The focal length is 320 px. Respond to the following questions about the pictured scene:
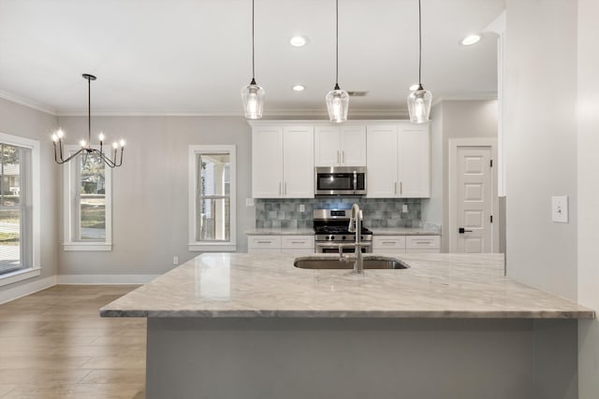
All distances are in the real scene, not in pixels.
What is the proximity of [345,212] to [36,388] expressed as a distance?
3.71 m

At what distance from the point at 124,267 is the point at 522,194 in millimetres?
5096

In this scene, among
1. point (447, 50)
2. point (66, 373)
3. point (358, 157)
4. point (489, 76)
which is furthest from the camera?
point (358, 157)

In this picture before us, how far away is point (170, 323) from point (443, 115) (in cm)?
400

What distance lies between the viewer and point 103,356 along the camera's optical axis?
2.63 metres

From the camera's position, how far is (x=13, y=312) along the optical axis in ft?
12.0

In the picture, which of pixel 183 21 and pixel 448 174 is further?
pixel 448 174

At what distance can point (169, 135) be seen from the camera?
16.0 feet

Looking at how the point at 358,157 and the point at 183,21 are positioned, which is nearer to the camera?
the point at 183,21

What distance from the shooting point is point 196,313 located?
120 centimetres

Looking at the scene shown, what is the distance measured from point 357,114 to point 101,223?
4239 mm

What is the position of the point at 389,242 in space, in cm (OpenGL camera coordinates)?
(118, -56, -419)

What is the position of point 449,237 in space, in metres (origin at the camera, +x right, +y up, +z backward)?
(1.92, -0.49, -4.12)

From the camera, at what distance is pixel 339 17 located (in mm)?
2428

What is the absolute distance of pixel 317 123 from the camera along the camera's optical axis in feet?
14.8

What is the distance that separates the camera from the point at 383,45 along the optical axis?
9.36 ft

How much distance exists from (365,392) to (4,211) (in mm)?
4964

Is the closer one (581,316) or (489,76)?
(581,316)

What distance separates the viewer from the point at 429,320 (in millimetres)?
1422

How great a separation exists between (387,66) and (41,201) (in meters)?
4.94

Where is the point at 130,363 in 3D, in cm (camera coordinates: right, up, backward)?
(-133, -129, -253)

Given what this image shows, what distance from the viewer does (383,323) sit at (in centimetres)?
143

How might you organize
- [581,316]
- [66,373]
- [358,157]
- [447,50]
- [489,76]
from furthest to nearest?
1. [358,157]
2. [489,76]
3. [447,50]
4. [66,373]
5. [581,316]
